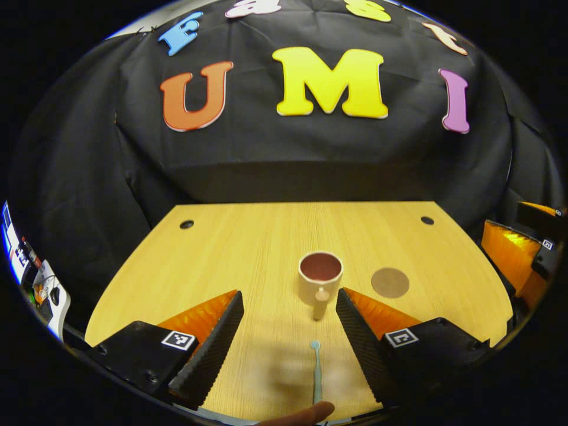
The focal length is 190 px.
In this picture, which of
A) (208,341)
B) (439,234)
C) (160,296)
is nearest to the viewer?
(208,341)

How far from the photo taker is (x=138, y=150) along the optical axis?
53.3 centimetres

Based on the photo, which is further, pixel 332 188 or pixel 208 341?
pixel 332 188

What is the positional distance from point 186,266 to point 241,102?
1.711 ft

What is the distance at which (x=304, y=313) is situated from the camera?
0.863 feet

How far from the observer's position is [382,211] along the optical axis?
53.4cm

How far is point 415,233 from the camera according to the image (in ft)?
1.390

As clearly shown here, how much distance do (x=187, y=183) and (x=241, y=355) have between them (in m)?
0.572

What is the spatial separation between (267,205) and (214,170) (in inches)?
8.27

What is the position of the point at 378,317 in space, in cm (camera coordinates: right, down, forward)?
(5.7, 7.2, 8.8)

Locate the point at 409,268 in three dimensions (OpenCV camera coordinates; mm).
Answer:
(267, 134, 322)

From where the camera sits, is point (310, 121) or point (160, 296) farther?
point (310, 121)

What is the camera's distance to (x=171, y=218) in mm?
562

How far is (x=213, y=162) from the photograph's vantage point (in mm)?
535

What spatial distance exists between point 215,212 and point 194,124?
0.331 metres

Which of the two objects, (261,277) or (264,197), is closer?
(261,277)

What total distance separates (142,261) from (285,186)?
0.479 m

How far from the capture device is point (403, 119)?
0.449 meters

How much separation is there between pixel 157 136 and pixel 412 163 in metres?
0.886

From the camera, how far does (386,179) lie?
1.782ft

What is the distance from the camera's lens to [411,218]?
0.487 metres

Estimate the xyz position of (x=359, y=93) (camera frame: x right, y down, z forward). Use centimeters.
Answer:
(21.8, -40.5, 42.4)

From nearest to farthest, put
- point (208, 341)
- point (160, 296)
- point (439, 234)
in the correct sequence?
point (208, 341) → point (160, 296) → point (439, 234)
